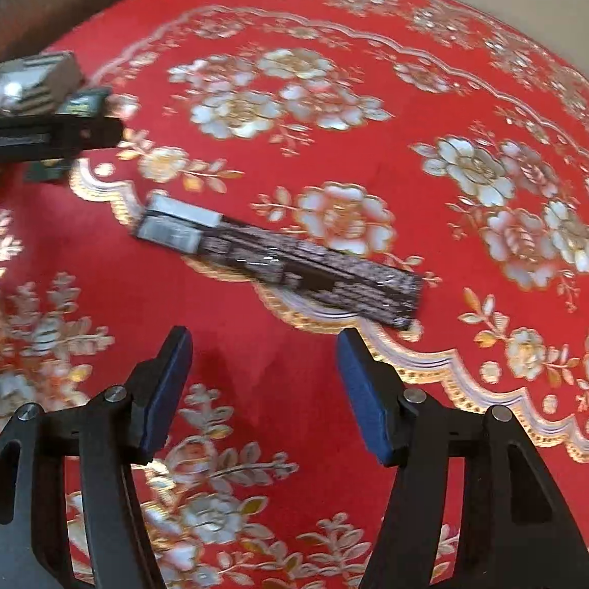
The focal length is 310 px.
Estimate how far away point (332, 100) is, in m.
0.19
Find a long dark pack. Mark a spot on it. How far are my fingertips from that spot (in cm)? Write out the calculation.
Where the fingertips would meet: pixel (265, 346), depth ≈ 12.9 cm
Long dark pack: pixel (283, 261), depth ≈ 13.8 cm
Forward = object depth − fingertip depth = 13.8 − 12.9 = 0.9 cm
Right of the fingertips ≈ 0.8 cm
Down from the fingertips ≈ -3.6 cm
Distance = √(forward² + right² + down²) = √(0.9² + 0.8² + (-3.6)²) = 3.8 cm
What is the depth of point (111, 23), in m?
0.31
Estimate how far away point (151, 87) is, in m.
0.21
